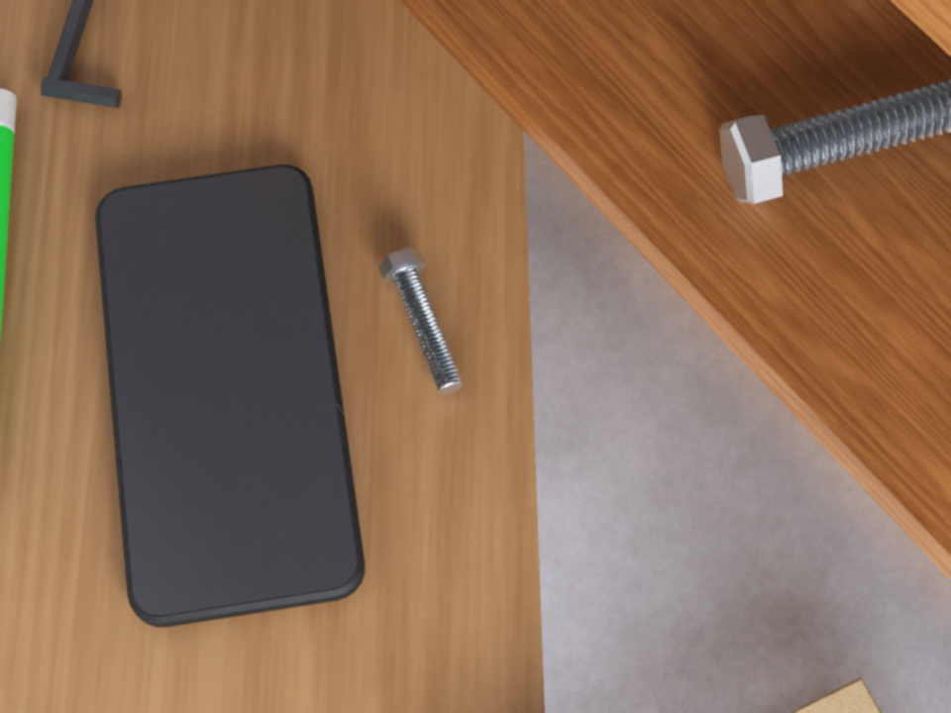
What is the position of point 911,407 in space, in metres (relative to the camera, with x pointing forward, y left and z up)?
(0.528, -0.128, -0.015)

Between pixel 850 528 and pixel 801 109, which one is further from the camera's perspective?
pixel 801 109

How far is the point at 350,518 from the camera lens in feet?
1.72

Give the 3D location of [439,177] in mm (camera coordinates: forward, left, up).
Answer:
(575, 12, 57)

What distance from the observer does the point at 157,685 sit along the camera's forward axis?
51.3 cm

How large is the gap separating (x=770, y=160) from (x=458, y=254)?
10.2cm

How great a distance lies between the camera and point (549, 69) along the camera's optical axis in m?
0.57

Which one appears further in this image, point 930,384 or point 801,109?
point 801,109

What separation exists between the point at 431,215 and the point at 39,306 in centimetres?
12.6

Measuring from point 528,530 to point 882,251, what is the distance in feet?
0.45

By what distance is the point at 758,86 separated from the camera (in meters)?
0.57

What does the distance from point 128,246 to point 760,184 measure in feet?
0.64

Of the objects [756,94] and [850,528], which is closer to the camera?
[850,528]

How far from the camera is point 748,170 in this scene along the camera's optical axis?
53.3cm

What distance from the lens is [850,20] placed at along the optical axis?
1.899 feet

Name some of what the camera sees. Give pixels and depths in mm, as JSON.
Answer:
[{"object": "phone", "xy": [226, 398], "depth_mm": 538}]

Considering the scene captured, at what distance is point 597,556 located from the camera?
1.726ft

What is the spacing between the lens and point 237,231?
559mm
